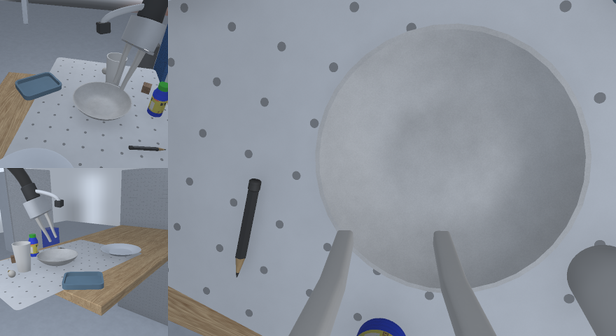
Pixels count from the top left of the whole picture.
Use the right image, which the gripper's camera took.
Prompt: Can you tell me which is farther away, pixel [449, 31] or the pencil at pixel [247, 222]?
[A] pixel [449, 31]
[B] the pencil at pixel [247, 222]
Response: [B] the pencil at pixel [247, 222]

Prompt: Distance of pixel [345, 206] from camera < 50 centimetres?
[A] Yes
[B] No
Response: [A] Yes

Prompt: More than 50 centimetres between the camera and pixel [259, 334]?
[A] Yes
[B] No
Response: [B] No

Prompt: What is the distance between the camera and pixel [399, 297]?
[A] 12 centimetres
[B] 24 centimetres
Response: [B] 24 centimetres

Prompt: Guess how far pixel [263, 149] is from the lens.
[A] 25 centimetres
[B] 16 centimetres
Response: [A] 25 centimetres

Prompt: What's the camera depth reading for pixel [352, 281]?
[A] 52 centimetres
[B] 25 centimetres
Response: [B] 25 centimetres

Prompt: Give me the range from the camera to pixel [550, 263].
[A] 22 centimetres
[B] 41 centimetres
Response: [A] 22 centimetres

